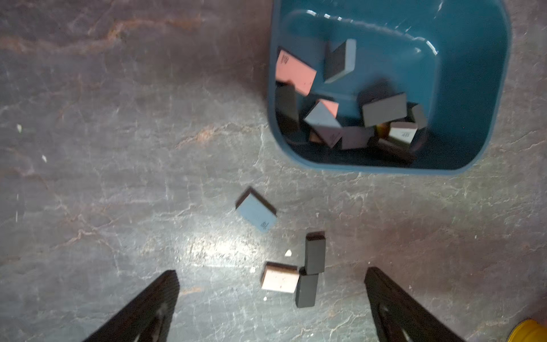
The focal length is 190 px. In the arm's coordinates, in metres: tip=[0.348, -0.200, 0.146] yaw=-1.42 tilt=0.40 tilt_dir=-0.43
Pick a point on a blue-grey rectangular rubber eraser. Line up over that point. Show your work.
Blue-grey rectangular rubber eraser: at (251, 209)
Spot straight below the gripper: (246, 202)
Error right in the picture ≈ 0.006 m
Error up in the picture ≈ -0.009 m
Picture right, in the arm's axes = (cos(yaw), sin(yaw)) = (cos(-1.42), sin(-1.42)) = (0.150, -0.989)
Picture up, in the arm's axes = (-sin(yaw), cos(yaw)) = (0.989, 0.150)
Move = error right × picture right + error up × picture up = 0.006 × (0.150, -0.989) + (-0.009) × (0.989, 0.150) = (-0.008, -0.007) m
New position = tip + move = (0.348, -0.200) + (-0.008, -0.007) = (0.340, -0.207) m
Length of the move = √((-0.008)² + (-0.007)²) = 0.011 m
Lined up to begin with (within 0.02 m)? 0.011 < 0.02, so yes
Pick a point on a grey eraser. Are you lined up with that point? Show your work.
Grey eraser: at (340, 58)
Spot straight below the gripper: (246, 202)
Error right in the picture ≈ 0.089 m
Error up in the picture ≈ 0.136 m
Picture right, in the arm's axes = (cos(yaw), sin(yaw)) = (cos(-1.42), sin(-1.42)) = (0.150, -0.989)
Picture up, in the arm's axes = (-sin(yaw), cos(yaw)) = (0.989, 0.150)
Move = error right × picture right + error up × picture up = 0.089 × (0.150, -0.989) + 0.136 × (0.989, 0.150) = (0.148, -0.068) m
New position = tip + move = (0.348, -0.200) + (0.148, -0.068) = (0.496, -0.268) m
Length of the move = √(0.148² + (-0.068)²) = 0.163 m
Lined up (within 0.02 m)? 0.163 ≥ 0.02, so no
